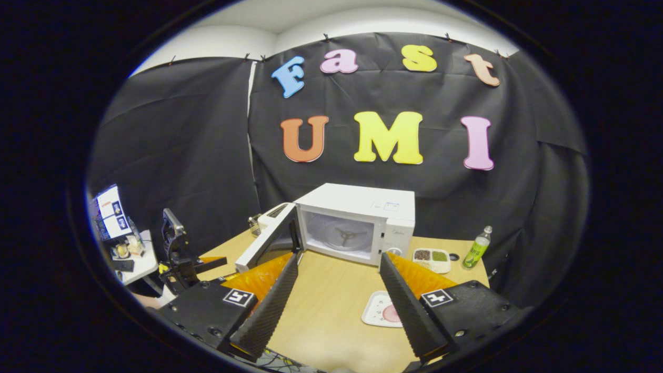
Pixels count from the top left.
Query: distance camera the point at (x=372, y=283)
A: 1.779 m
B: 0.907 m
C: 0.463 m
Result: C
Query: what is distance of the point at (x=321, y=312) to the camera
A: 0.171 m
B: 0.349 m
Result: B
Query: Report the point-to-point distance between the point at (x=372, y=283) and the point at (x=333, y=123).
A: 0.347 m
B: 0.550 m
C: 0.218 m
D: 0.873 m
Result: D
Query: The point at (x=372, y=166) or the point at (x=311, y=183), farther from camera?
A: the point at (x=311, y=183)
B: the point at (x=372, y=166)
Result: A
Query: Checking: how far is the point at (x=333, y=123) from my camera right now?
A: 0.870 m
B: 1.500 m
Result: A
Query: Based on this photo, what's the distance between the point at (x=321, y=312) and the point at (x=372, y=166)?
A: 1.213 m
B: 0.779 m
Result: B
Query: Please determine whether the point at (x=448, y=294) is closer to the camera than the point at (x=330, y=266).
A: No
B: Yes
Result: B
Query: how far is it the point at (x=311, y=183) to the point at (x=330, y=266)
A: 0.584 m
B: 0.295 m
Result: A
